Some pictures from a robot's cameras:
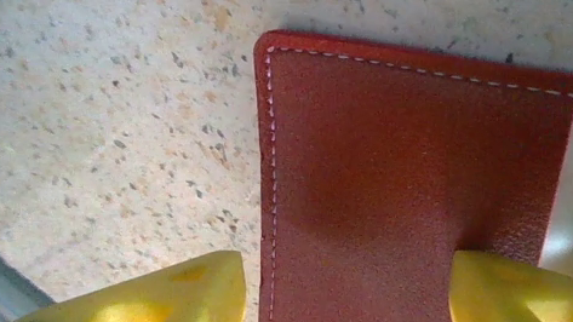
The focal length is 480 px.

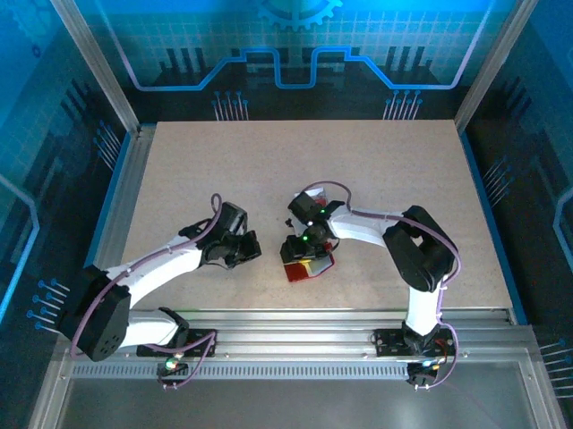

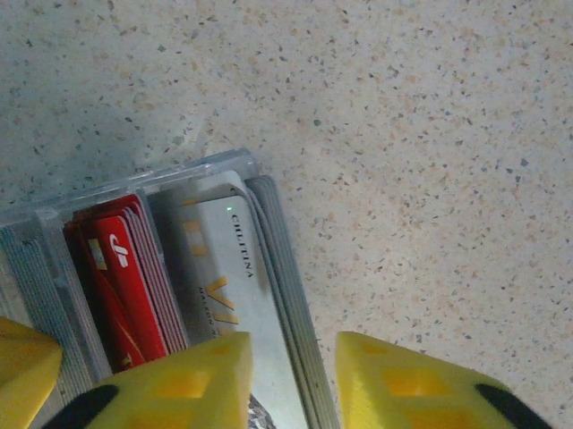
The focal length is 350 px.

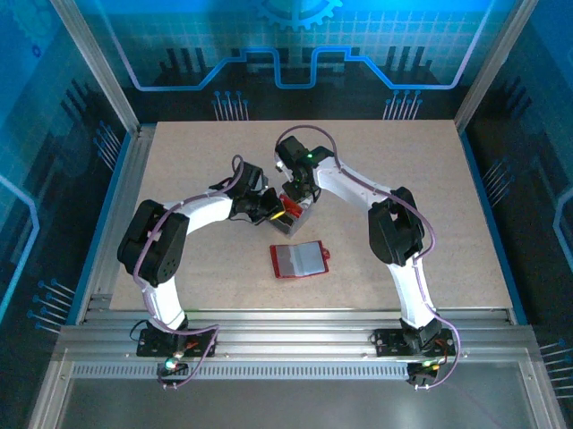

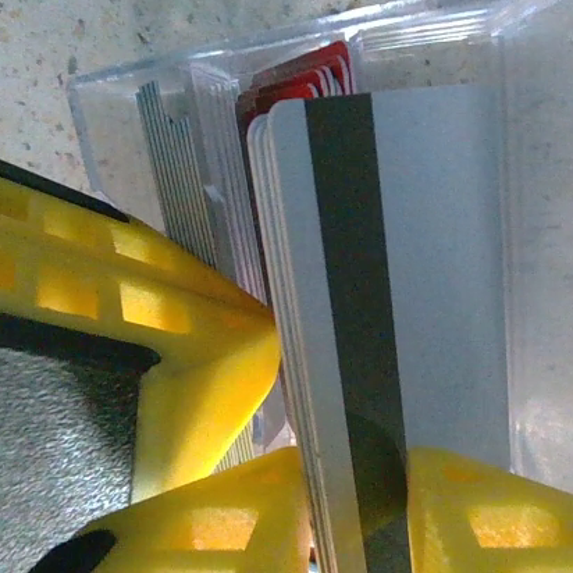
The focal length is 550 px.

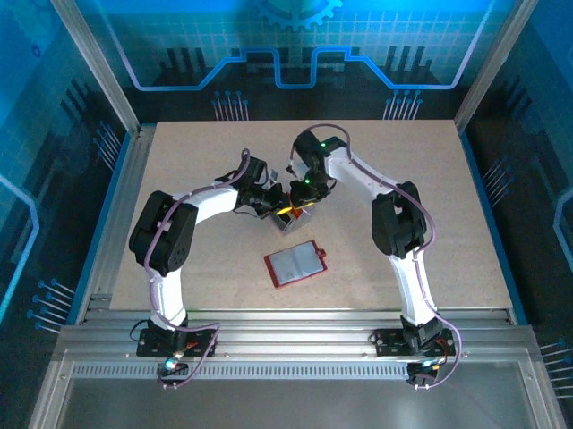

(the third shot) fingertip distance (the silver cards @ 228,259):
3.1 cm
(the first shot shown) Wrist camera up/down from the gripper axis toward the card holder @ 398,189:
up
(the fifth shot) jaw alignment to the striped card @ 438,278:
right 1.4 cm / up 2.9 cm
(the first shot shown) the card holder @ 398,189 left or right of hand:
right
